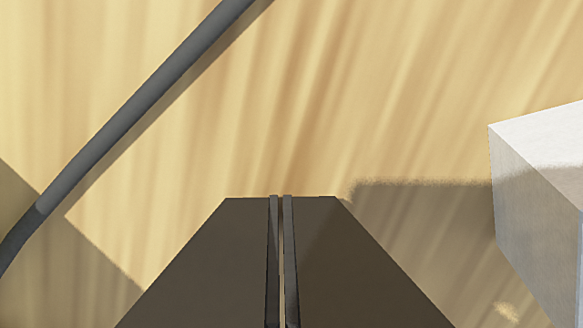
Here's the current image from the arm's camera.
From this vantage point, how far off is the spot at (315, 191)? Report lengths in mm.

92 millimeters

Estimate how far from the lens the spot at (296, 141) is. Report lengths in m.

0.087 meters

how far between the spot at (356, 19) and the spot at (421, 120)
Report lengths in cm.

2.3 centimeters

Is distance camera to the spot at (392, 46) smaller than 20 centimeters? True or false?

True

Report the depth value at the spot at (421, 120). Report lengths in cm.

8.6 centimeters

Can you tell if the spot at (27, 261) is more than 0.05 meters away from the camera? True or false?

True

